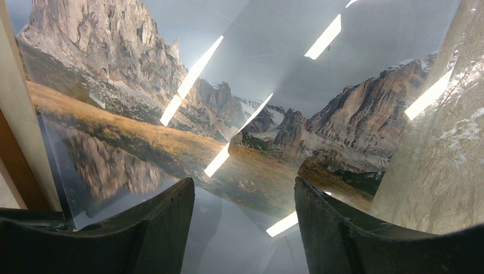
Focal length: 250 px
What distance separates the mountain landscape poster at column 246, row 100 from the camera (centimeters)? around 14.7 cm
